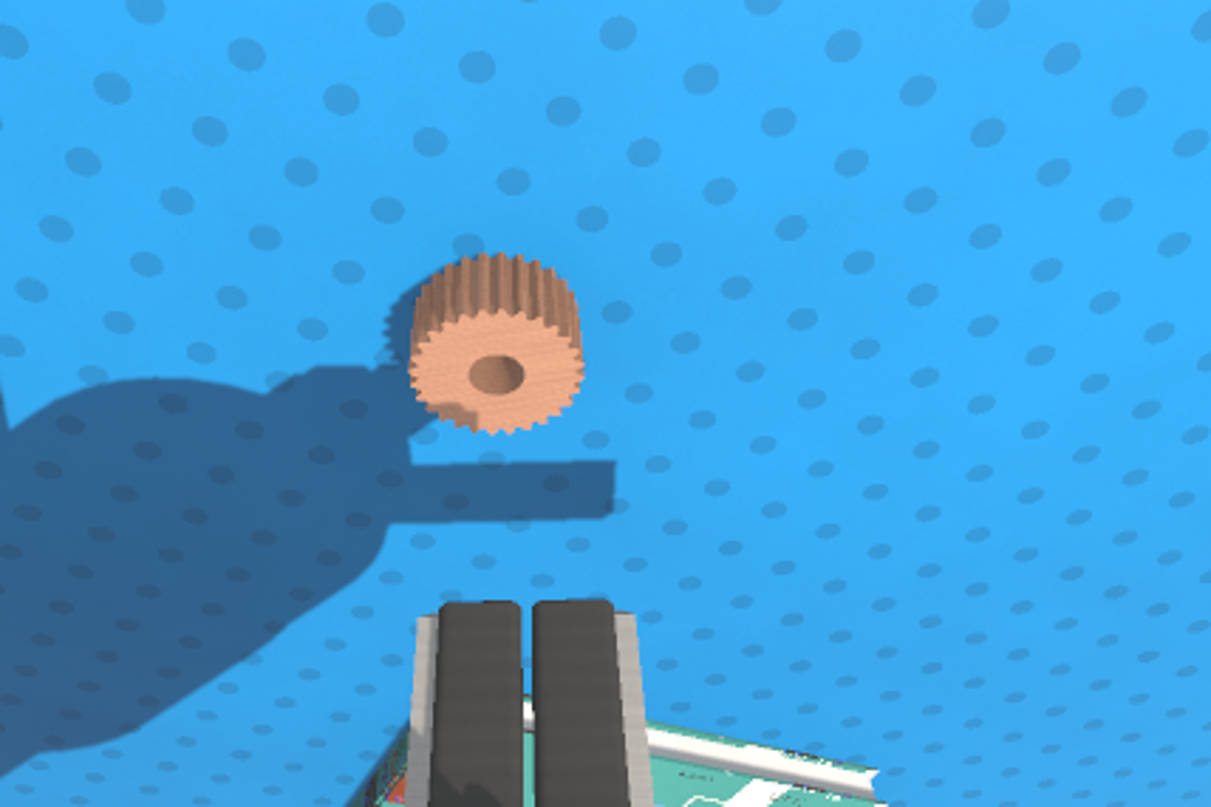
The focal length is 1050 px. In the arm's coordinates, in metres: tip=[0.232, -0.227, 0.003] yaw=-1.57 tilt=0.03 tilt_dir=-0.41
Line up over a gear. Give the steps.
Gear: pixel (485, 324)
Where the gripper would land: (519, 358)
Error right in the picture ≈ -0.005 m
Error up in the picture ≈ 0.007 m
Picture right, in the arm's axes = (cos(yaw), sin(yaw)) = (cos(-1.57), sin(-1.57)) = (0.001, -1.000)
Picture up, in the arm's axes = (-sin(yaw), cos(yaw)) = (1.000, 0.001)
Move = error right · picture right + error up · picture up = -0.005 · (0.001, -1.000) + 0.007 · (1.000, 0.001) = (0.007, 0.005) m
Target = tip + move = (0.232, -0.227) + (0.007, 0.005) = (0.239, -0.222) m
Length of the move = √(0.007² + 0.005²) = 0.009 m
Lined up already (within 0.02 m)? 0.009 < 0.02, so yes
